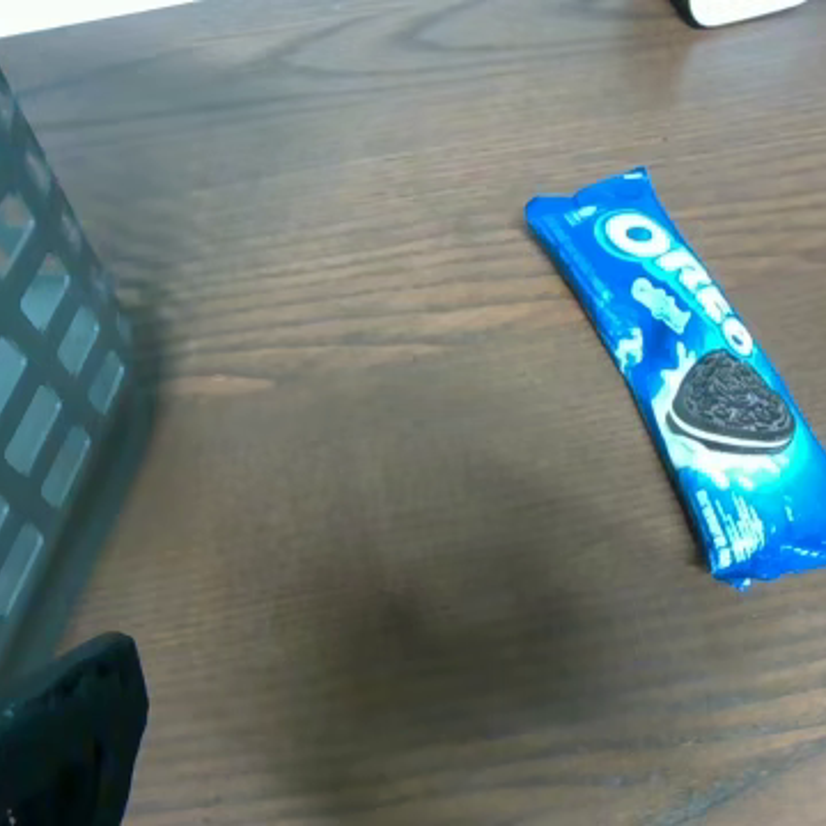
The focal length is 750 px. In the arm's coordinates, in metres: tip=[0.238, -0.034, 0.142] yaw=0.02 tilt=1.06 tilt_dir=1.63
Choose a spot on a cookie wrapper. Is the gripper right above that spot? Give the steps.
Cookie wrapper: at (778, 524)
Going straight down, the gripper lands at: (522, 820)
Offset right in the picture ≈ 0.086 m
Offset up in the picture ≈ 0.082 m
Picture right, in the arm's axes = (cos(yaw), sin(yaw)) = (cos(0.02), sin(0.02)) = (1.000, 0.020)
Picture up, in the arm's axes = (-sin(yaw), cos(yaw)) = (-0.020, 1.000)
Move = offset right × picture right + offset up × picture up = 0.086 × (1.000, 0.020) + 0.082 × (-0.020, 1.000) = (0.084, 0.084) m
New position = tip + move = (0.238, -0.034) + (0.084, 0.084) = (0.322, 0.050) m
Length of the move = √(0.084² + 0.084²) = 0.119 m
Lined up (within 0.02 m)? 0.119 ≥ 0.02, so no
